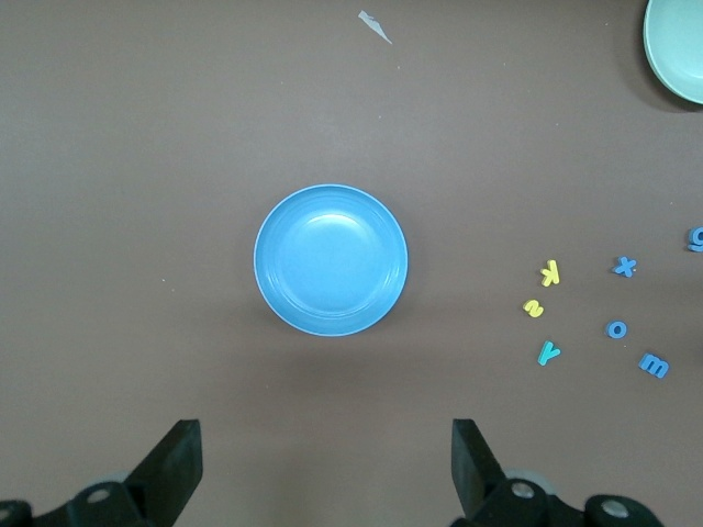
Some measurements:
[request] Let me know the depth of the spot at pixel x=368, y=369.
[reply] Around 592 millimeters.
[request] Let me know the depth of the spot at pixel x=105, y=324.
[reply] Around 579 millimeters.
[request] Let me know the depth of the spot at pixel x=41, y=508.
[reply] Around 610 millimeters.
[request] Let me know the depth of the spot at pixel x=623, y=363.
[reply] Around 598 millimeters.
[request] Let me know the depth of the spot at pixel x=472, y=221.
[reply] Around 569 millimeters.
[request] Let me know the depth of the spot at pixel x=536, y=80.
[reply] Around 548 millimeters.
